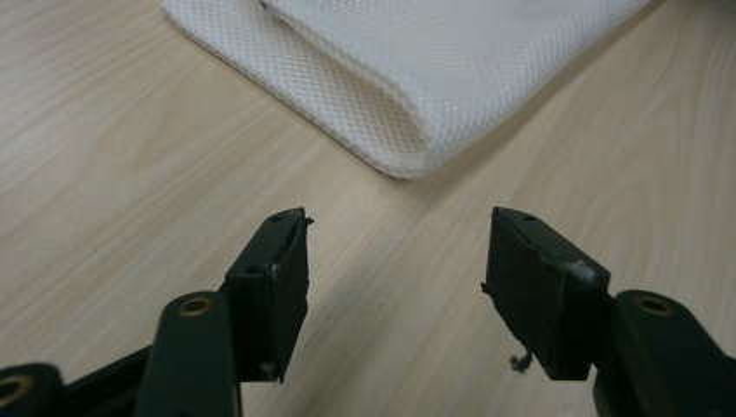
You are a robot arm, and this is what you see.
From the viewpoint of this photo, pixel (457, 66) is 0.211 m away.
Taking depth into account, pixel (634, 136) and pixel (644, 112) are 0.024 m apart.
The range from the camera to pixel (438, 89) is 0.194 m.
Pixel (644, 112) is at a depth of 0.215 m.
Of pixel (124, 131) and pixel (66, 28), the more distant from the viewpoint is pixel (66, 28).
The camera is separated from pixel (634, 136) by 0.204 m.
